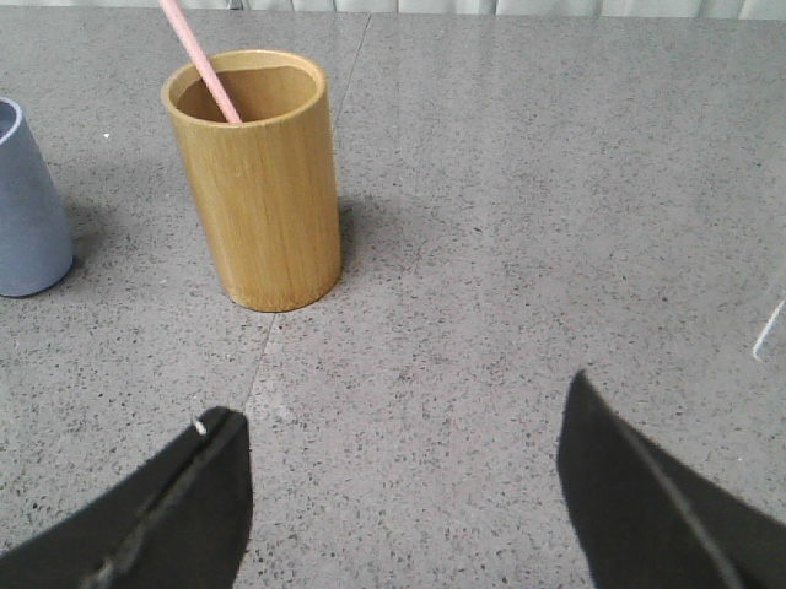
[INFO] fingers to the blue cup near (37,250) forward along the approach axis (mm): 251
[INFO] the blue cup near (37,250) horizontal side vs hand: left
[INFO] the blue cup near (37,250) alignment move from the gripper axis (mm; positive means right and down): [-217, 42]
